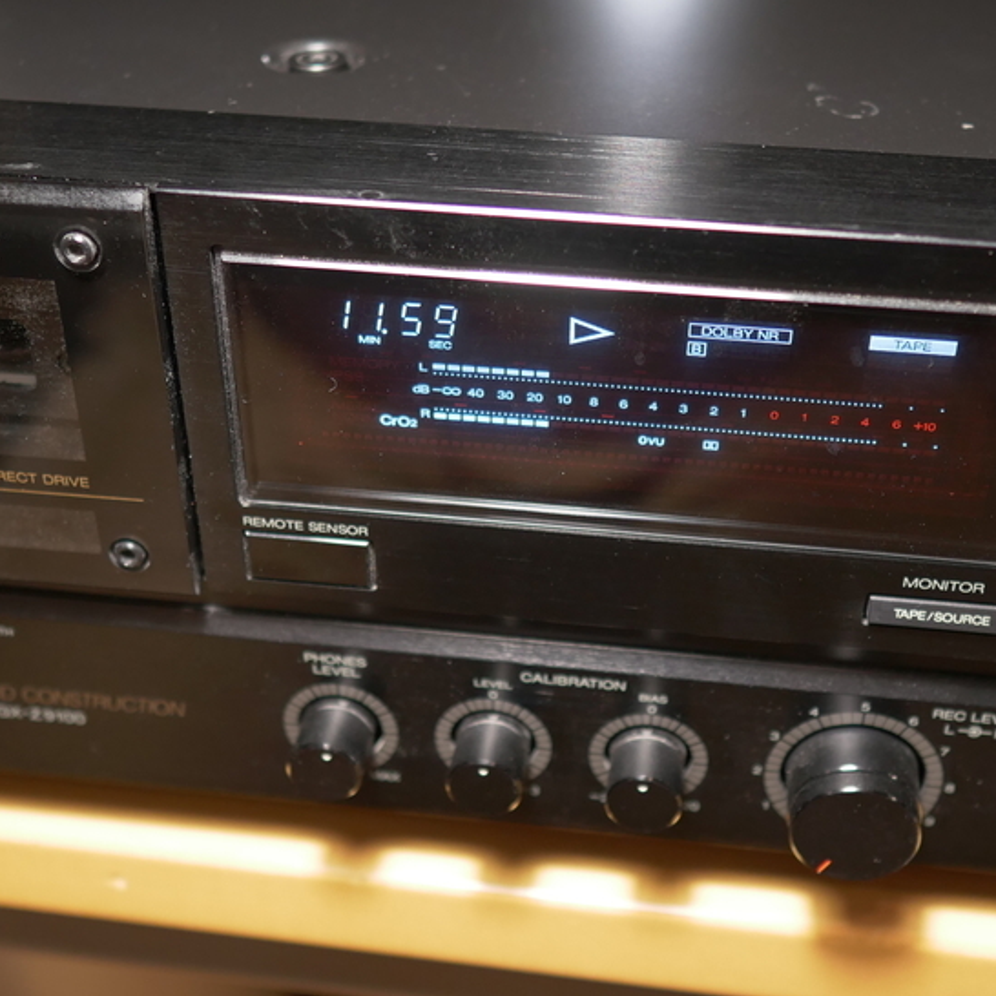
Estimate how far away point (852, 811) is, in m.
0.284
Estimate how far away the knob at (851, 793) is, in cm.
29.2
